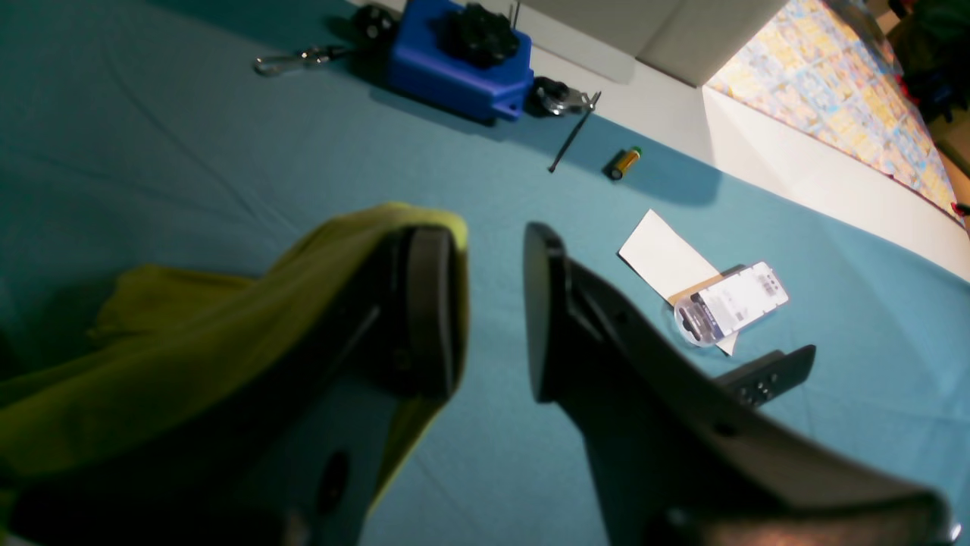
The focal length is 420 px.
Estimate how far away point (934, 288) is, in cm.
54.0
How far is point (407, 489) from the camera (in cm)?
24.7
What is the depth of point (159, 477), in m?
0.046
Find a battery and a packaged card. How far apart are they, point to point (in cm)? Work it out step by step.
Battery: pixel (624, 161), depth ≈ 41.1 cm
Packaged card: pixel (731, 304), depth ≈ 37.9 cm
Gap across the image ≈ 16.4 cm
Depth gap = 41.1 - 37.9 = 3.2 cm
Distance = √(gap across the image² + depth gap²) = √(16.4² + 3.2²) = 16.7 cm
